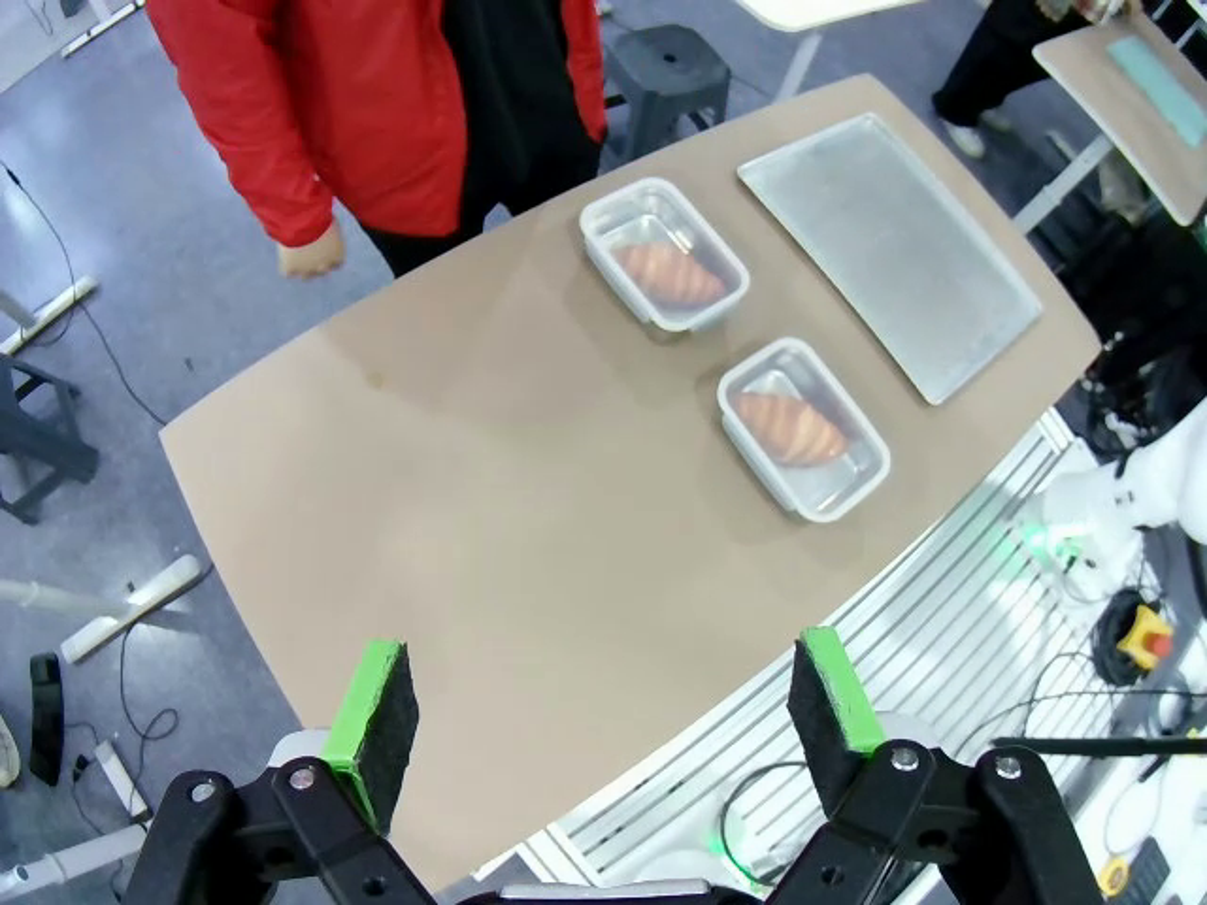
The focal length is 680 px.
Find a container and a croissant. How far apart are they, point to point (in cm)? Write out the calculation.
Container: pixel (785, 368), depth: about 75.6 cm
Croissant: pixel (789, 428), depth: about 71.5 cm
Offset across the image: about 7.1 cm
Depth offset = 75.6 - 71.5 = 4.1 cm
Straight-line distance = sqrt(offset across the image^2 + depth offset^2) = sqrt(7.1^2 + 4.1^2) = 8.2 cm
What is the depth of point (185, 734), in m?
1.337
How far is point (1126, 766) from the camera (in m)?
0.788
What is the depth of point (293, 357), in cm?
72.2
